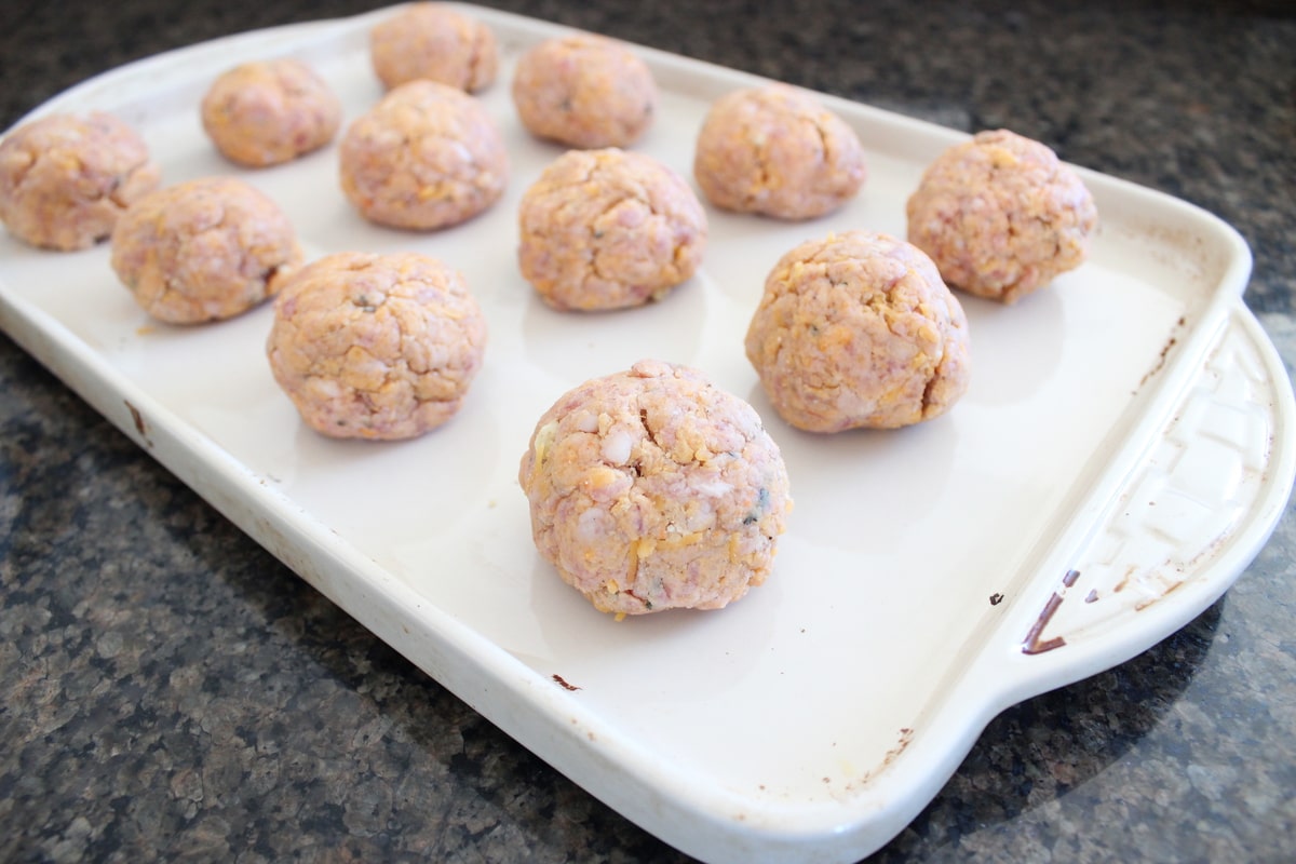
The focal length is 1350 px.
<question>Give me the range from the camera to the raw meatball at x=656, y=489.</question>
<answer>23.3 cm, roughly.</answer>
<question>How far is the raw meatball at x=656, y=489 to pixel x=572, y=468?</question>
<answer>Estimated: 1.6 cm.</answer>
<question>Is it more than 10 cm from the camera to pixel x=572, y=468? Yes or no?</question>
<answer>Yes.</answer>
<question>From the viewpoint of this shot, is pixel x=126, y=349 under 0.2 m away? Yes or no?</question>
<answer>No.</answer>
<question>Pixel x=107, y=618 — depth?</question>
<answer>I'd estimate 25.7 cm.</answer>
